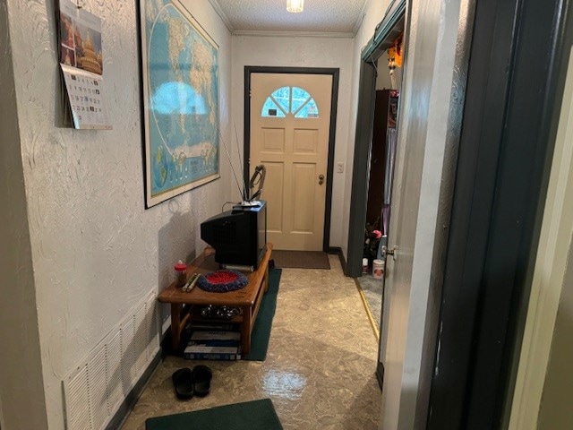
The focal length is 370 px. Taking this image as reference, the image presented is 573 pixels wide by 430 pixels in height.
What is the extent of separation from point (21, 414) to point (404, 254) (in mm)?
1302

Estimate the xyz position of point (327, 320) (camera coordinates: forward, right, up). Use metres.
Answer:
(2.64, 0.29, -0.76)

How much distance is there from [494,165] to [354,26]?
137 inches

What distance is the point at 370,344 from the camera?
2344mm

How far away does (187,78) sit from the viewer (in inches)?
94.7

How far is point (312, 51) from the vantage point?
3.89 m

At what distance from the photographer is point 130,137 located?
1.67 metres

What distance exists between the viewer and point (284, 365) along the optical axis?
2.10m

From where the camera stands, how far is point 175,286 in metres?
2.17

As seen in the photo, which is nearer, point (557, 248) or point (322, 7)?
point (557, 248)

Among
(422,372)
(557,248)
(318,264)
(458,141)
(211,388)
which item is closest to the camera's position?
(557,248)

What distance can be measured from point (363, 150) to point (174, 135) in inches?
69.4

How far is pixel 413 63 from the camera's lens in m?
1.16

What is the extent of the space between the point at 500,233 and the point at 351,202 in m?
2.86

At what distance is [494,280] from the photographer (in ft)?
2.03

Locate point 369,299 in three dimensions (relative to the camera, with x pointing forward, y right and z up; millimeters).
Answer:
(3045, 689, -704)

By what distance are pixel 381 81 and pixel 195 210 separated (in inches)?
100

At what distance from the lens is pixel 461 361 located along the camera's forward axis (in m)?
0.67

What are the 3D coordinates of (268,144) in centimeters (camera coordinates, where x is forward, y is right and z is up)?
(409, -21, 79)

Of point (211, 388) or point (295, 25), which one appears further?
point (295, 25)

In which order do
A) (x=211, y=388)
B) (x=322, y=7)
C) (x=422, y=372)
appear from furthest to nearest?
(x=322, y=7) → (x=211, y=388) → (x=422, y=372)

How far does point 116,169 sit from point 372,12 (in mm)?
2298

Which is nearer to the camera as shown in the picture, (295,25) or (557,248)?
(557,248)
